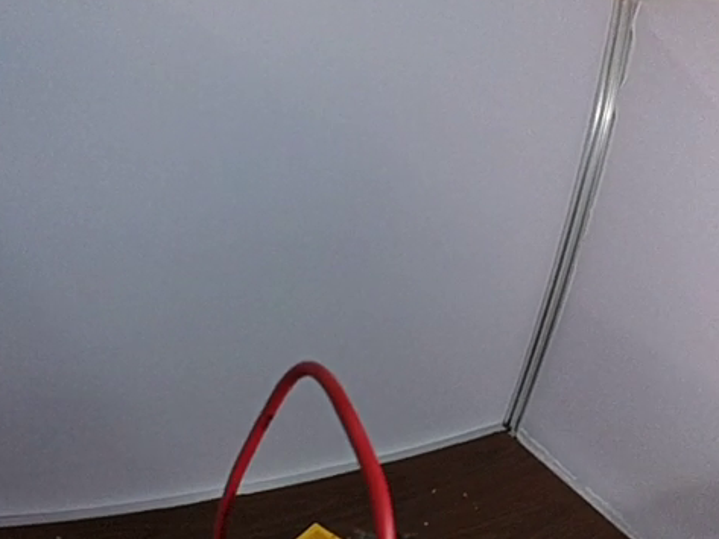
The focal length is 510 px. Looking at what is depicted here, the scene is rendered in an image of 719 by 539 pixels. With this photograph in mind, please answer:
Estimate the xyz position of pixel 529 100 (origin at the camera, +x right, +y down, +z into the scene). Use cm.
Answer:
(28.6, -28.9, 80.6)

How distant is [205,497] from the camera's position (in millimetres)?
756

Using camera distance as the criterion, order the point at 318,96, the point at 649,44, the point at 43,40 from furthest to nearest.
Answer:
the point at 649,44 > the point at 318,96 > the point at 43,40

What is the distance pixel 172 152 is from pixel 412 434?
2.249ft

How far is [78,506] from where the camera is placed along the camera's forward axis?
669 millimetres

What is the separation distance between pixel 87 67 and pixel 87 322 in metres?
0.316

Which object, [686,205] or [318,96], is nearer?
[318,96]

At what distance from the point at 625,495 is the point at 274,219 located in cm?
82.0

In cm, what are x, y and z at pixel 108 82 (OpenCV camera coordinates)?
(-28.7, -21.5, 51.3)

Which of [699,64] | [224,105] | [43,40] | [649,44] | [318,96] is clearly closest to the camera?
[43,40]

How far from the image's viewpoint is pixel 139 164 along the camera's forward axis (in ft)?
1.854

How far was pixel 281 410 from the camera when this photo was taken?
2.593ft

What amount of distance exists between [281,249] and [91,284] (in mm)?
260

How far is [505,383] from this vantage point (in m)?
1.045

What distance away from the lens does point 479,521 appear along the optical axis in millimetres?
785

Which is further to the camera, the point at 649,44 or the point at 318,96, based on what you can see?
the point at 649,44

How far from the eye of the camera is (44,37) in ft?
1.499

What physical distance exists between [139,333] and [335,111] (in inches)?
15.48

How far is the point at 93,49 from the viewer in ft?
1.607

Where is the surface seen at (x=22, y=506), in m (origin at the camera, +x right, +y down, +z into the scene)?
(-0.532, 0.360, 0.621)

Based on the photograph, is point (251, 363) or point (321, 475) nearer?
point (251, 363)

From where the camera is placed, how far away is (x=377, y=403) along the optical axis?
0.883m

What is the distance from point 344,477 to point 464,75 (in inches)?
27.71
